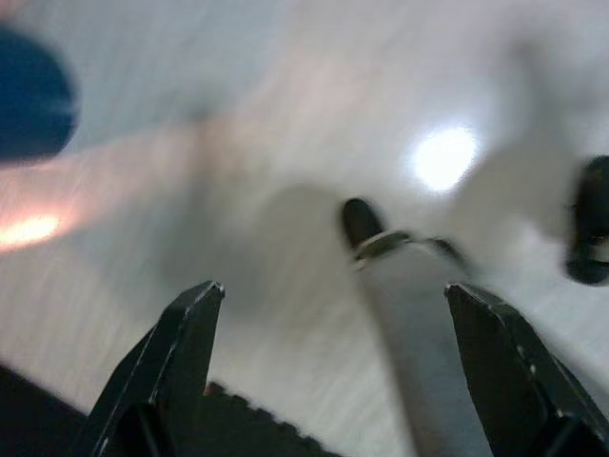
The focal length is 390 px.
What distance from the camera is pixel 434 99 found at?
58.5cm

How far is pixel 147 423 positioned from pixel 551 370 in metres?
0.076

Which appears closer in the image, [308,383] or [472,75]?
[472,75]

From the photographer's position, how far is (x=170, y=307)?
8.9cm

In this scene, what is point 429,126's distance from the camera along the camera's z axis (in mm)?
596

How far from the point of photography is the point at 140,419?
67mm

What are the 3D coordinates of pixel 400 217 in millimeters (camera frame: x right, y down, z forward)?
(150, -16, 629)

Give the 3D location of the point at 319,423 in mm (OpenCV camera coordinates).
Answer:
(23, 371, 733)

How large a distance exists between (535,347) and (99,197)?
2.417 feet

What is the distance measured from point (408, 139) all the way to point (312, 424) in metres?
0.547

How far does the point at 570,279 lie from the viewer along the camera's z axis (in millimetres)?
623

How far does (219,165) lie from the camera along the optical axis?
63.1 cm

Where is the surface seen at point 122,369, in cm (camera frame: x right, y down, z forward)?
(-3.5, 2.7, 7.3)

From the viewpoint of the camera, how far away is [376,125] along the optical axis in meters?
0.604

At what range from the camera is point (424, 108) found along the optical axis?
0.589 metres

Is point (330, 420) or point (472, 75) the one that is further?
point (330, 420)

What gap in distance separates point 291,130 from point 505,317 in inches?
22.00

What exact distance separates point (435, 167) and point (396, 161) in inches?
2.43

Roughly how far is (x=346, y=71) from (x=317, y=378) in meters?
0.532

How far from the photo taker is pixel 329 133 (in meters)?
0.608

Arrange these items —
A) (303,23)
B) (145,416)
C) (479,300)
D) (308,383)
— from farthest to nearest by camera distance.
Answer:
(308,383) → (303,23) → (479,300) → (145,416)

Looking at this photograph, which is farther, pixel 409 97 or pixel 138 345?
pixel 409 97

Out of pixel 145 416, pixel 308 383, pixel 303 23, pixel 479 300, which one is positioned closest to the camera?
pixel 145 416
